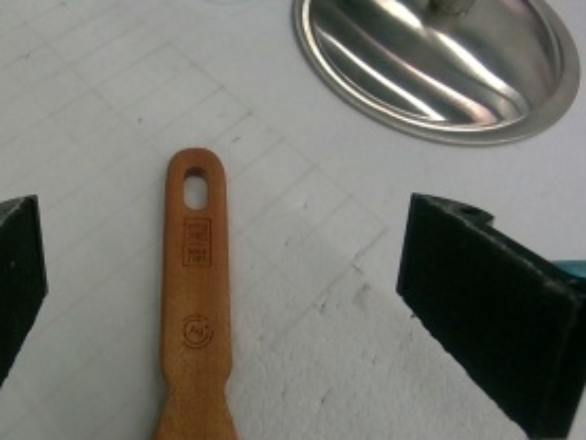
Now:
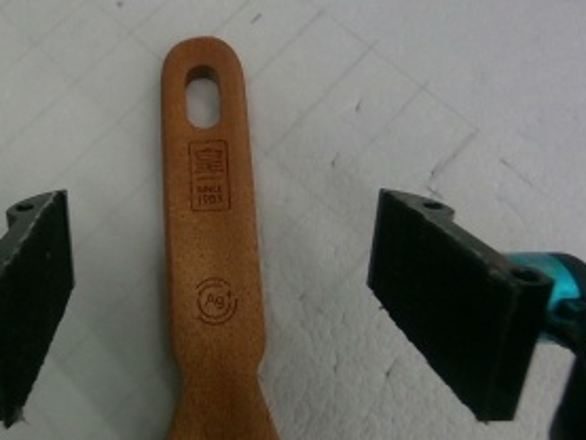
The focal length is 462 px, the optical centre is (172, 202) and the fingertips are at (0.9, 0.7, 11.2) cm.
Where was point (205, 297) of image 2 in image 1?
[189, 328]
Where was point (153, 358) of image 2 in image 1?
[144, 376]
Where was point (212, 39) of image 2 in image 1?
[205, 150]
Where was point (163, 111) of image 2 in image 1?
[167, 195]
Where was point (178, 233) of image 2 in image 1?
[172, 281]
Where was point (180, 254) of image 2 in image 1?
[172, 296]
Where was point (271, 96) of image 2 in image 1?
[244, 192]
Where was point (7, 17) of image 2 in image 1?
[57, 121]
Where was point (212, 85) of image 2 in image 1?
[202, 181]
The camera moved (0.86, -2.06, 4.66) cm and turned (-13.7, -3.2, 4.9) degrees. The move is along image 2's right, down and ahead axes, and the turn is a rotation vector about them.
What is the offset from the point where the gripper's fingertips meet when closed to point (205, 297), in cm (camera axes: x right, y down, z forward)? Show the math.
In image 1: (189, 328)
Lens distortion: small
With the camera's turn undone = (189, 328) rotated by (13.7, 3.2, -4.9) degrees = (220, 212)
Shift in y = 212 − 297 = -85 px
Pixels from centre = 212 − 202 = 10 px
Depth = (focal length × move down − pixels from centre × move ahead) / shift = (462 × (-2.06) − 10 × 4.66) / (-85) = (-951.72 − 46.6) / (-85) = -998.32 / (-85) = 11.7 cm
Right of the camera = (x − centre x) × depth / focal length = (205 − 172) × 11.7 / 462 = 0.8 cm
Down from the camera = (y − centre y) × depth / focal length = (297 − 202) × 11.7 / 462 = 2.4 cm
Offset = (right, down, depth) − fingertips = (0.8, 2.4, 11.7) − (0.9, 0.7, 11.2) = (-0.1, 1.7, 0.5) cm
Between the fingers? no
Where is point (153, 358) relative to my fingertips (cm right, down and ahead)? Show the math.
In image 1: (144, 376)
Lens distortion: small
With the camera's turn undone = (144, 376) rotated by (13.7, 3.2, -4.9) degrees = (180, 259)
Shift in y = 259 − 358 = -99 px
Pixels from centre = 259 − 202 = 57 px
Depth = (focal length × move down − pixels from centre × move ahead) / shift = (462 × (-2.06) − 57 × 4.66) / (-99) = (-951.72 − 265.62) / (-99) = -1217.34 / (-99) = 12.3 cm
Right of the camera = (x − centre x) × depth / focal length = (153 − 172) × 12.3 / 462 = -0.5 cm
Down from the camera = (y − centre y) × depth / focal length = (358 − 202) × 12.3 / 462 = 4.2 cm
Offset = (right, down, depth) − fingertips = (-0.5, 4.2, 12.3) − (0.9, 0.7, 11.2) = (-1.4, 3.5, 1.1) cm
Between the fingers? no
